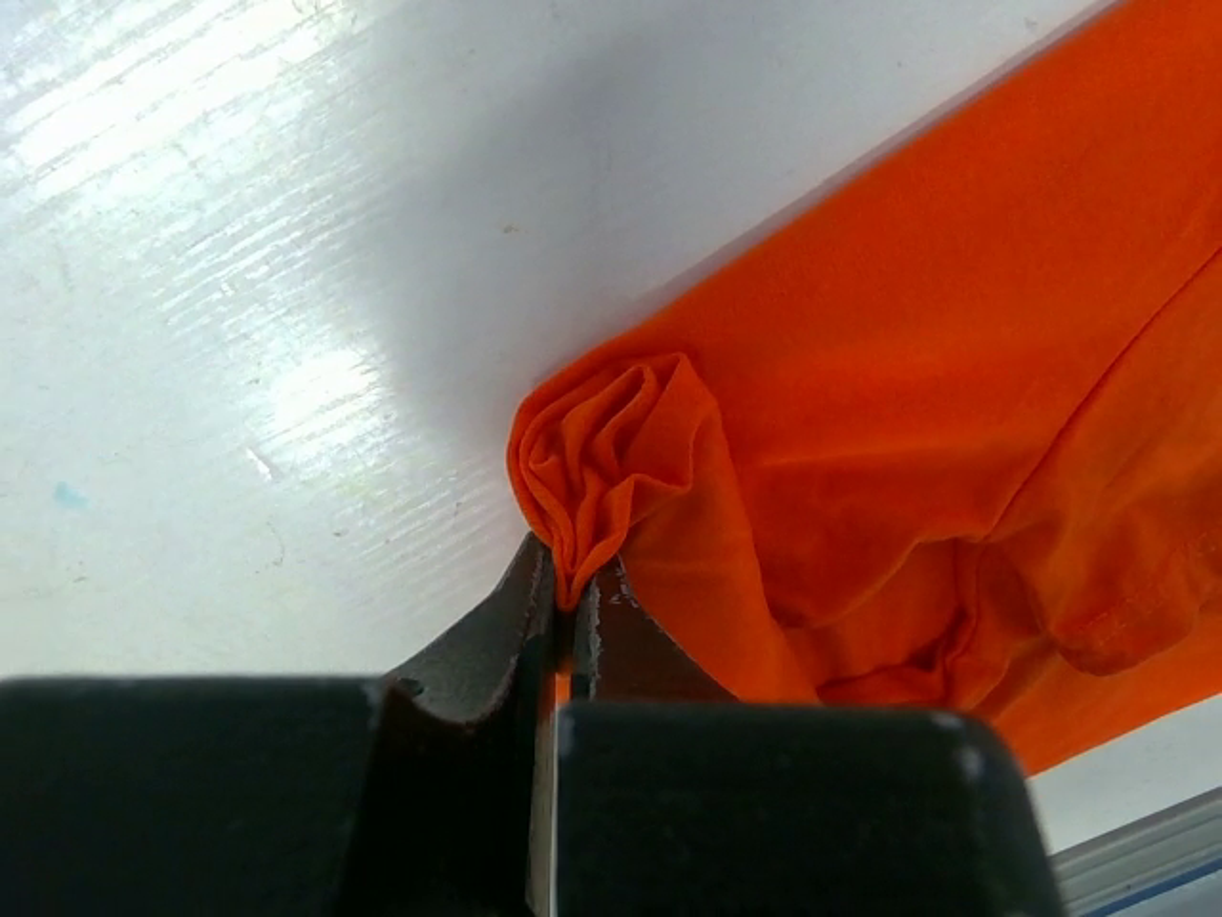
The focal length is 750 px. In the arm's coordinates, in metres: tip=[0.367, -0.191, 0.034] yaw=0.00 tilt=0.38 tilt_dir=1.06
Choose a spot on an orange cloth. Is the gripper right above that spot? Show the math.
Orange cloth: at (905, 463)
Going straight down, the gripper lands at: (563, 488)
Offset right in the image ~ 0.074 m
Offset up in the image ~ 0.007 m
Image right, in the arm's axes = (cos(yaw), sin(yaw)) = (cos(0.00), sin(0.00)) = (1.000, 0.000)
Image up, in the arm's axes = (-sin(yaw), cos(yaw)) = (0.000, 1.000)
Move = offset right * image right + offset up * image up = 0.074 * (1.000, 0.000) + 0.007 * (0.000, 1.000) = (0.074, 0.007) m
Target = tip + move = (0.367, -0.191) + (0.074, 0.007) = (0.441, -0.184) m
Length of the move = sqrt(0.074**2 + 0.007**2) = 0.074 m
Lined up (within 0.02 m)? 0.074 >= 0.02, so no
